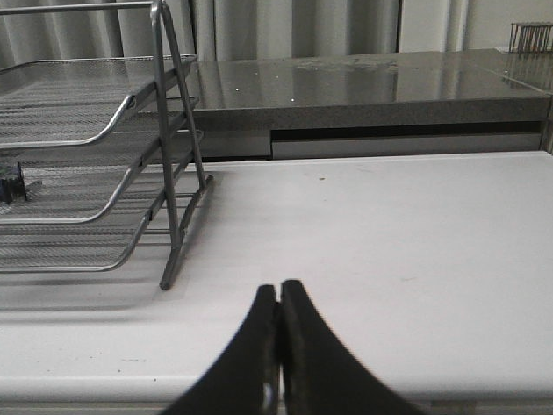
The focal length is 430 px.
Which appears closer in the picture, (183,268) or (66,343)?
(66,343)

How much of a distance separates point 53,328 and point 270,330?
0.379m

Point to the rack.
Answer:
(104, 173)

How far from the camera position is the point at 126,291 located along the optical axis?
0.440 metres

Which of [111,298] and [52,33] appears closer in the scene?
[111,298]

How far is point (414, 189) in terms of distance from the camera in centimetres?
62.5

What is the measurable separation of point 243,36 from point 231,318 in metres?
1.068

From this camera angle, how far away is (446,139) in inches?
28.68

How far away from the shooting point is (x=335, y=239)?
0.513m

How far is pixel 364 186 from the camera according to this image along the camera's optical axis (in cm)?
64.1

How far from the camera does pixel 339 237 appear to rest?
1.695ft

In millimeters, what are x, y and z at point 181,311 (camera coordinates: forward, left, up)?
(410, 90, -98)

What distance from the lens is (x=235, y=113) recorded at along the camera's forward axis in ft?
2.362

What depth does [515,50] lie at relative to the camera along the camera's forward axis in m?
1.117

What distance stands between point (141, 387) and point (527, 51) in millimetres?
1189

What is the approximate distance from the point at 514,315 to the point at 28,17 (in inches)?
56.34

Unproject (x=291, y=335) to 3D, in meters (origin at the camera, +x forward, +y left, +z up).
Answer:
(0.086, -0.003, -0.025)

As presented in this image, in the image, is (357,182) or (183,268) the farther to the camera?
(357,182)
